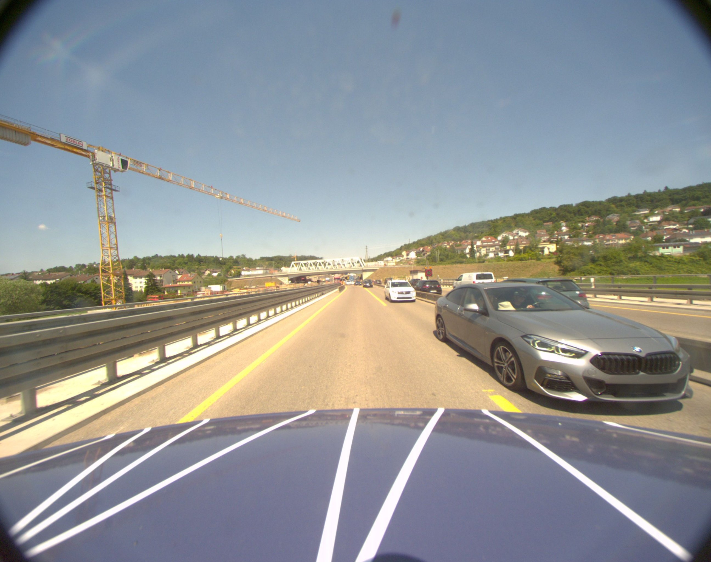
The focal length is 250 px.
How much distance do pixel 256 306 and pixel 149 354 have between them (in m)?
4.76

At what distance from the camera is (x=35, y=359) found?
2.88 meters

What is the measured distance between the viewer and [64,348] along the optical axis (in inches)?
122

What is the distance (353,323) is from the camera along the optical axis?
965 cm

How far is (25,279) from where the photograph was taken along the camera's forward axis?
4883 centimetres

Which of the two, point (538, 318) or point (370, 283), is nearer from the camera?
point (538, 318)

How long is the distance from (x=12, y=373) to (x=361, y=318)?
9115mm

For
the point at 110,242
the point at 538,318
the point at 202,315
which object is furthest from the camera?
the point at 110,242

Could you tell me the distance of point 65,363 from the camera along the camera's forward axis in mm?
3113

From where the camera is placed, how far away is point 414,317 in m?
10.7

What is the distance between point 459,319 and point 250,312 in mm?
6743

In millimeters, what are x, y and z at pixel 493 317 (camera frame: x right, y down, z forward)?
(2441, 602, 4449)

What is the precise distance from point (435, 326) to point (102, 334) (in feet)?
20.6

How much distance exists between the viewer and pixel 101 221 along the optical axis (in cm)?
4334

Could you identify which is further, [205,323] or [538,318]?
[205,323]

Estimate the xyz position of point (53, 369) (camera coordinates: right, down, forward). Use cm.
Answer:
(-364, 103, 299)

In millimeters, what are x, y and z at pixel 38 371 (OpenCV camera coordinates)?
(-3627, 1003, 2845)

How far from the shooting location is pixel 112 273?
4421cm

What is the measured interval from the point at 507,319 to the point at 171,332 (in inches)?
248

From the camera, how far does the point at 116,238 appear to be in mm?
44592

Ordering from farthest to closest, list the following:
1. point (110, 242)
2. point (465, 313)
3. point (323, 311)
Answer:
point (110, 242) > point (323, 311) > point (465, 313)

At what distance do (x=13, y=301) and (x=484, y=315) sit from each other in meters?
77.1

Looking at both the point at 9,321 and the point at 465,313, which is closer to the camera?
the point at 465,313
